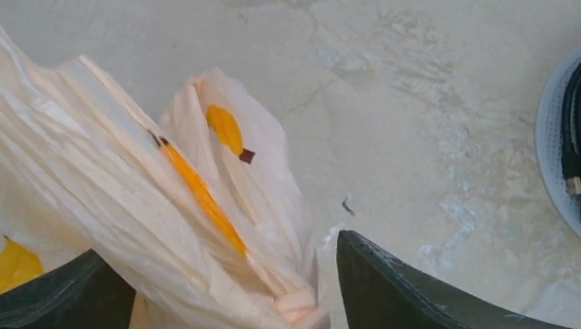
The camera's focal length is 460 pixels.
<question>Estimate the real-world distance between pixel <475, 253> and pixel <399, 214>.</question>
<answer>0.065 metres</answer>
<question>Estimate how far from the lens pixel <475, 253> is.</question>
<answer>0.359 metres</answer>
<question>depth of pixel <81, 19></question>
<answer>0.327 metres</answer>
<question>How much extra depth does pixel <182, 0> have over pixel <286, 315>?</question>
<answer>0.229 metres</answer>
<question>Please give distance of pixel <98, 299> from pixel <425, 244>.</question>
<answer>0.292 metres</answer>
<question>What depth does the camera see pixel <399, 214> at?</question>
<answer>0.352 metres</answer>
<question>Work out how far pixel <98, 299> is from the camera's viewpoint.</question>
<answer>0.098 metres</answer>
